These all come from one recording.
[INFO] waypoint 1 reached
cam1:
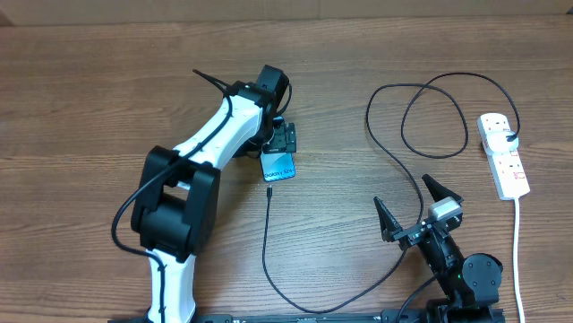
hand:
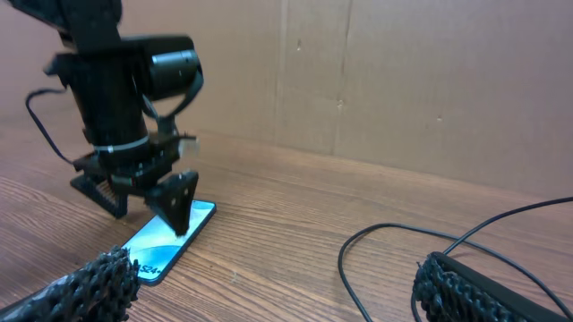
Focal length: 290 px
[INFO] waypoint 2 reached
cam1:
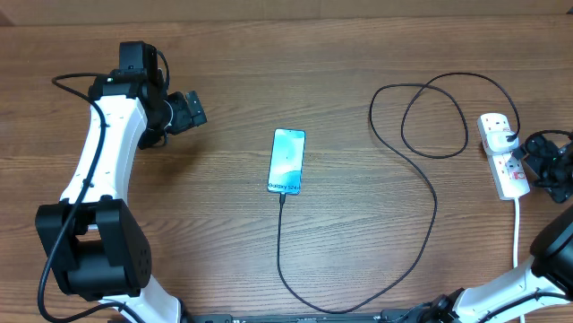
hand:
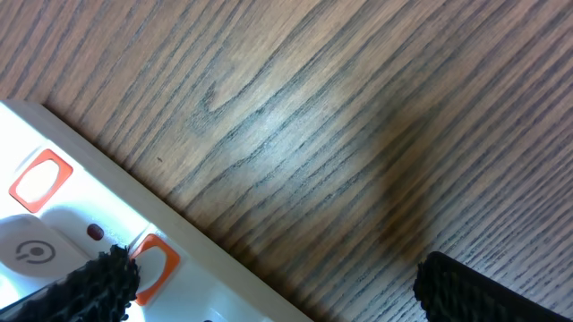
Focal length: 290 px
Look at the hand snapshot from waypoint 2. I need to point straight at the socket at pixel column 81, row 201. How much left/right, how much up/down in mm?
Left by 76 millimeters / up by 12 millimeters
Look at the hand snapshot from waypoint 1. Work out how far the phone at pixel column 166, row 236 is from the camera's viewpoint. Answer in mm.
373 millimeters
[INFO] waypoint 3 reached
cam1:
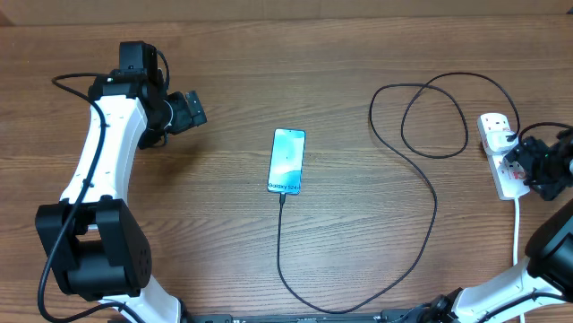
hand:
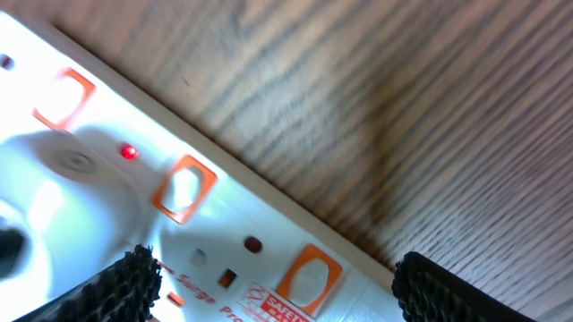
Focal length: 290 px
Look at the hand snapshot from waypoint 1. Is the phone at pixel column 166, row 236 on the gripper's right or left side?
Left
